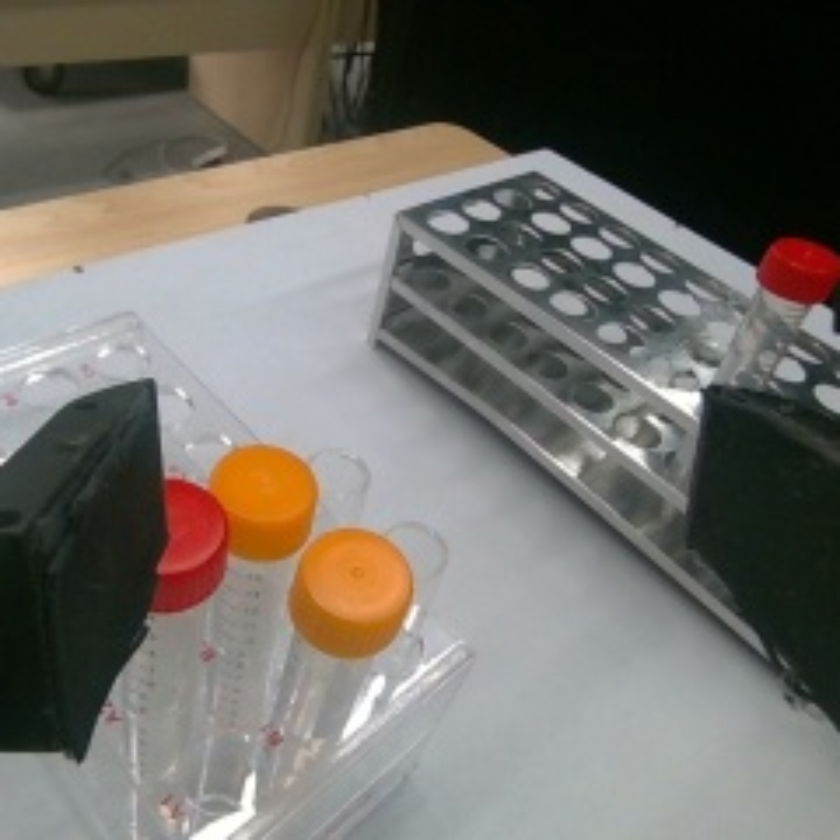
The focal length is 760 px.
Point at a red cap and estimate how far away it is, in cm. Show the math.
Position in the image: (799, 271)
Edges: (766, 253), (832, 286)
Apparent size = sqrt((832 - 766)^2 + (286 - 253)^2) = 74 px
Real size: about 2.0 cm
Distance from the camera = focal length * real size / apparent size = 760 * 2.0 / 74 = 20.5 cm
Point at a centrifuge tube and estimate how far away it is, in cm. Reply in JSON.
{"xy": [351, 582], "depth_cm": 13.1}
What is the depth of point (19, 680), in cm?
6.8
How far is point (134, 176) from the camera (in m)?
1.854
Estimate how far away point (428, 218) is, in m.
0.338
